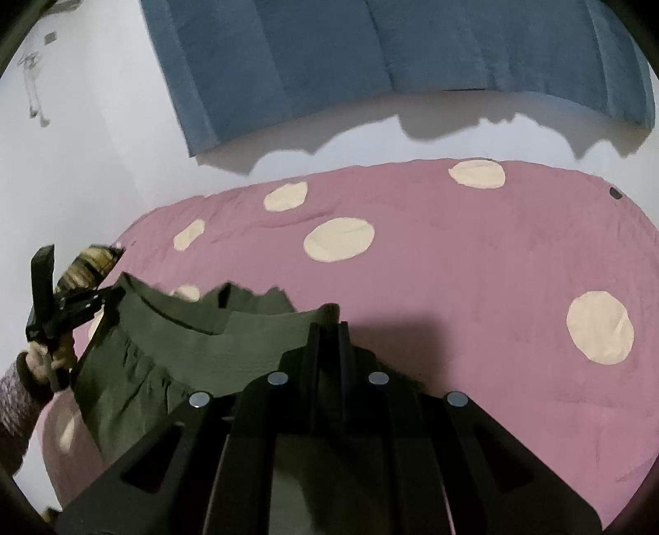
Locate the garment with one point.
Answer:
(173, 350)

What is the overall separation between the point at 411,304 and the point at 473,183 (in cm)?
24.8

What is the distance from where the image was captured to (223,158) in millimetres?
782

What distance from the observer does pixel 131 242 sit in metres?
0.697

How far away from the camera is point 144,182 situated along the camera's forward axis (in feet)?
3.171

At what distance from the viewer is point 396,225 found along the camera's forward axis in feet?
1.144

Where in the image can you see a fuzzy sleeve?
(17, 405)

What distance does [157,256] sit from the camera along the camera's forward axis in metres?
0.532

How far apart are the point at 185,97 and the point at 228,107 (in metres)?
0.183

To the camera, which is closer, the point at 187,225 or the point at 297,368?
the point at 297,368

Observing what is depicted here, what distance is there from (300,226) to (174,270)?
11.26 inches

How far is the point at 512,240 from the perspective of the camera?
265 millimetres

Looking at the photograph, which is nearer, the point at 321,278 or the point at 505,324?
the point at 505,324

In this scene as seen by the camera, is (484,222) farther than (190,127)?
No

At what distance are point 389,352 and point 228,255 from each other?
1.071 ft

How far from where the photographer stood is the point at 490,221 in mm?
297

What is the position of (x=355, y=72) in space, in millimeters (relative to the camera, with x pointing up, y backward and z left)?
(431, -447, -54)

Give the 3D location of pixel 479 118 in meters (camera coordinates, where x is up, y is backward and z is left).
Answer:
(0.371, -0.483, -0.372)

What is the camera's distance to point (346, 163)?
27.28 inches
